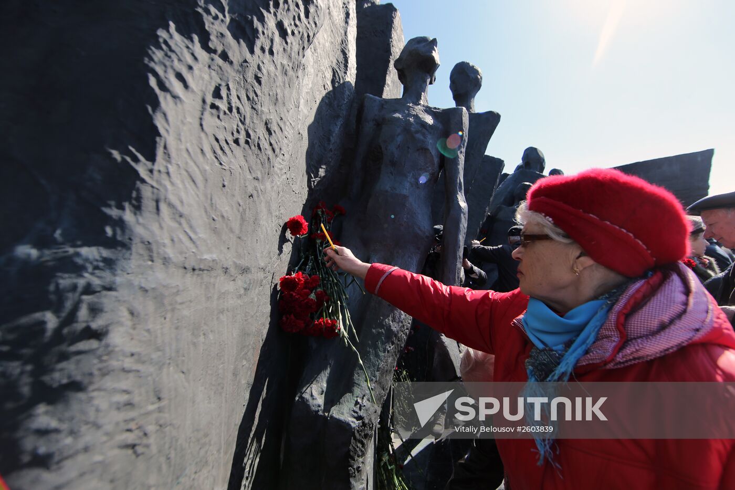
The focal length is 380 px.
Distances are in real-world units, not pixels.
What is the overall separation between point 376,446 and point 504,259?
2283mm

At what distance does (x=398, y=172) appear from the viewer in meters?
2.94

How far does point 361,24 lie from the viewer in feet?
13.0

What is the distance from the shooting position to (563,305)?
1272 mm

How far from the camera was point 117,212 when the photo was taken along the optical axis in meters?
1.02

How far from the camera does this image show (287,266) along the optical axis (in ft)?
7.46

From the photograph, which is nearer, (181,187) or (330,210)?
(181,187)

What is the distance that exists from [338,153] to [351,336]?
137cm

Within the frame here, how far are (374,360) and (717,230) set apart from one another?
2.33 metres

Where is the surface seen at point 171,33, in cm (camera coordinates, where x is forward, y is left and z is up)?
(120, 62, 67)

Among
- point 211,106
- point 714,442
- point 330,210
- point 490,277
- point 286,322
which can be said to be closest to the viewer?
point 714,442

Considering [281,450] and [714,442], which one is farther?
[281,450]

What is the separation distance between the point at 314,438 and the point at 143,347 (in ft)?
4.27

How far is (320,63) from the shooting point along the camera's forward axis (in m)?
2.62

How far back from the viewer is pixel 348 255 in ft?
6.71

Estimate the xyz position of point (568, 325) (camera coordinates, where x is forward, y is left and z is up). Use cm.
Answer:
(116, -61, -25)

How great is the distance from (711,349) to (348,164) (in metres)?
2.57

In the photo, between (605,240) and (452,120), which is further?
(452,120)

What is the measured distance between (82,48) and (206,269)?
0.74 meters

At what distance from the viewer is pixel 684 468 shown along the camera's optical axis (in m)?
0.83

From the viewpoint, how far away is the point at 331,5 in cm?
263

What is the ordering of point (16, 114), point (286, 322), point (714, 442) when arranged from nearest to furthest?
point (714, 442) < point (16, 114) < point (286, 322)

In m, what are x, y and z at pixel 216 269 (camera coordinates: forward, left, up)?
(1.40, 0.56, -0.09)
